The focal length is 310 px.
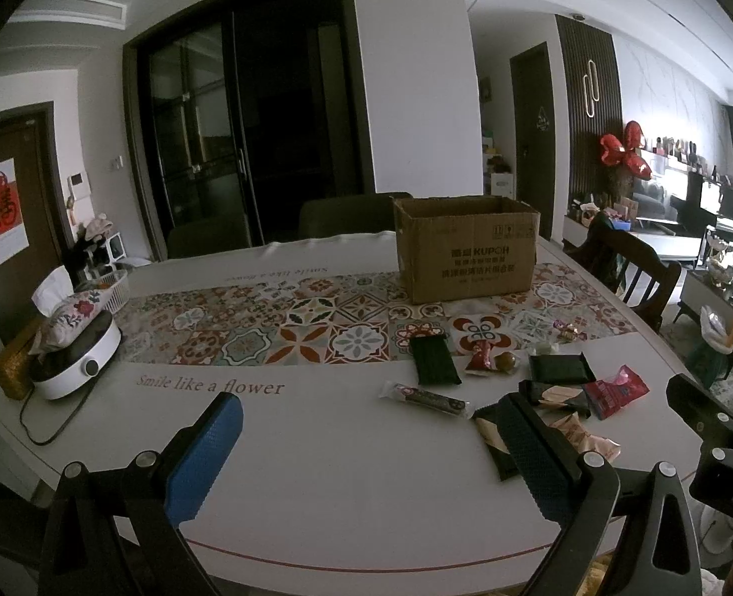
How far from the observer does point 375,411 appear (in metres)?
0.32

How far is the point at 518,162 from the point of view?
10.169ft

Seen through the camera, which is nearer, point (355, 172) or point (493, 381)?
point (493, 381)

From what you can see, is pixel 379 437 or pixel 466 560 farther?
pixel 379 437

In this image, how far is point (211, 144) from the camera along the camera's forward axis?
5.058 feet

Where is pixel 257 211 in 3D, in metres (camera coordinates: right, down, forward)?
(-0.665, -0.527, 1.744)

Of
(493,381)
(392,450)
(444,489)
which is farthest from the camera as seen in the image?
(493,381)

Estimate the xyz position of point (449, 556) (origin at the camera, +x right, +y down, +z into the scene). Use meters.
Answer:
(0.064, 0.199, 0.168)

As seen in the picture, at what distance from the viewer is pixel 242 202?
171.2cm

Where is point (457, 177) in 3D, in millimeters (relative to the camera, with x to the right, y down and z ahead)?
(485, -648, 1516)

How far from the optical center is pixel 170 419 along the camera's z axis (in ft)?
1.05

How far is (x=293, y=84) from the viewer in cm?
142.2

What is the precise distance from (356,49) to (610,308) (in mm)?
1569

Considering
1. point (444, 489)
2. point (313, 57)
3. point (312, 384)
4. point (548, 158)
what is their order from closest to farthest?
1. point (444, 489)
2. point (312, 384)
3. point (313, 57)
4. point (548, 158)

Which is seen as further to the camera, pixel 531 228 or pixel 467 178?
pixel 467 178

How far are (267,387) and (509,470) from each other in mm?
297

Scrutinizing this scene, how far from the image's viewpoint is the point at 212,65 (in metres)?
1.28

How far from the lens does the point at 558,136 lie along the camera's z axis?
6.904 ft

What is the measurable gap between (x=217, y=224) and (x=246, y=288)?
45.8 centimetres

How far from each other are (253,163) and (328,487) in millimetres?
1805

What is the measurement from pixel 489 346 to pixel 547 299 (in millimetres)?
205

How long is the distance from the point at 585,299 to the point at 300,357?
1.670 feet

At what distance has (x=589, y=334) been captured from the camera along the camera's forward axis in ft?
1.25
